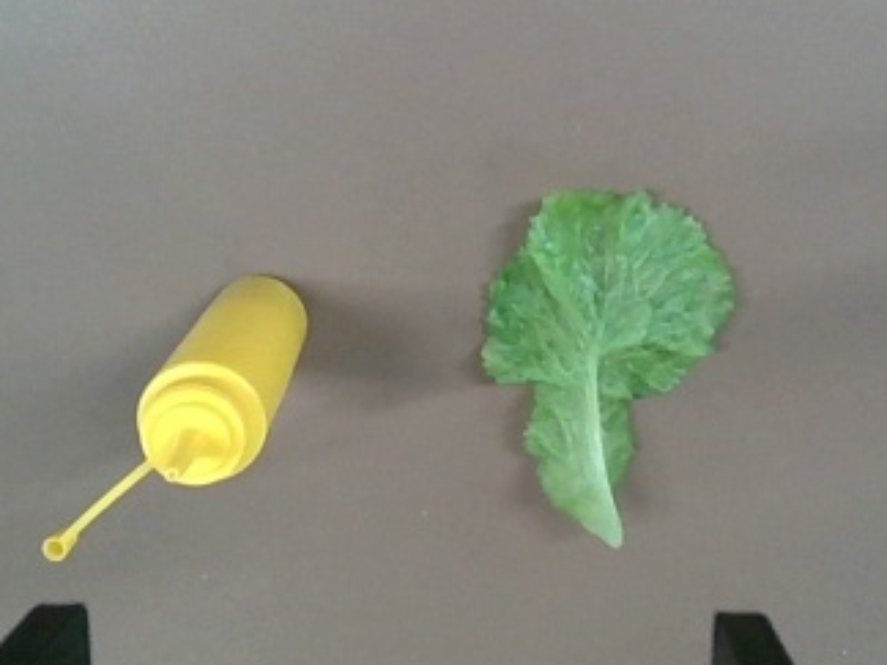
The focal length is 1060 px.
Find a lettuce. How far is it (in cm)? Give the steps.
Pixel: (603, 318)
Edge pixels: (533, 461), (658, 199)
Size in the image = sqrt((658 - 533)^2 + (461 - 199)^2) = 290 px
Physical size ≈ 14.3 cm
Distance from the camera = focal length * physical size / size in the image = 1060 * 14.3 / 290 = 52.3 cm
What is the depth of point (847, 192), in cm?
51.9
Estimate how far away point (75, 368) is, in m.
0.531
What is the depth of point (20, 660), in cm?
13.1
